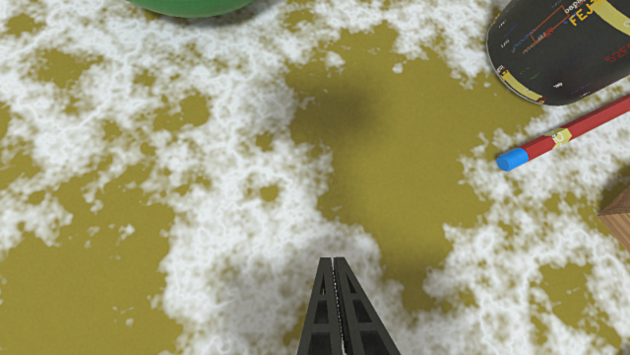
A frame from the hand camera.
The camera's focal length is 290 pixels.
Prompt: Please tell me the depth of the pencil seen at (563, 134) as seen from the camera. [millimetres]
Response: It's 166 mm away.

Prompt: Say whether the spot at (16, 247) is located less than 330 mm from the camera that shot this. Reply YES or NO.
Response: YES

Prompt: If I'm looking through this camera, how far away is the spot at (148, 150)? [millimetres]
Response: 154 mm from the camera.

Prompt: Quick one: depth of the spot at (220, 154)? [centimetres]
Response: Approximately 15.7 cm.

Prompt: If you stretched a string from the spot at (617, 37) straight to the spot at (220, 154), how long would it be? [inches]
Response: Around 7.5 in.

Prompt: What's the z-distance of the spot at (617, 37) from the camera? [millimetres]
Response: The spot at (617, 37) sits about 125 mm away.

